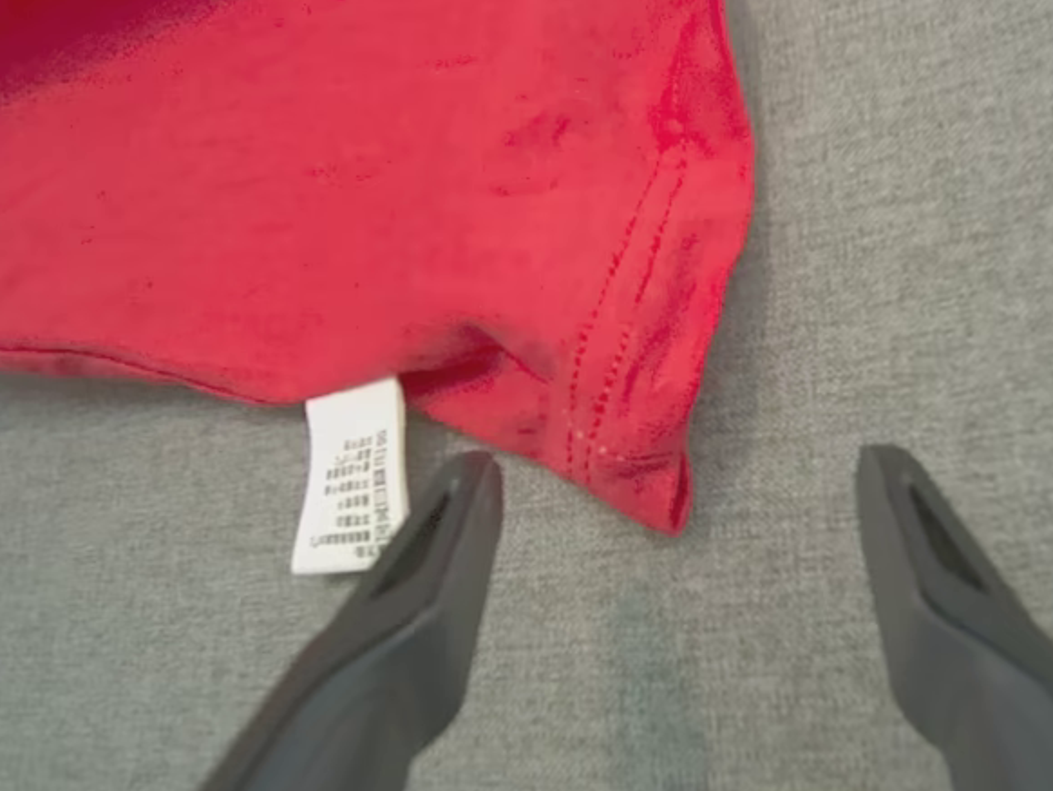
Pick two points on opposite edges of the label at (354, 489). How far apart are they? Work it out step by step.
Actual size ≈ 3.4 cm
Edges: (347, 572), (363, 386)
Apparent size = √((363 − 347)² + (572 − 386)²) = 187 px
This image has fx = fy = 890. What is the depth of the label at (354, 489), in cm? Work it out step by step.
Distance = focal length × actual size / apparent size = 890 × 3.4 / 187 = 16.2 cm
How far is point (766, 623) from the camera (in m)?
0.124
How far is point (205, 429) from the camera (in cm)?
18.5
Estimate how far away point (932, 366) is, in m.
0.125
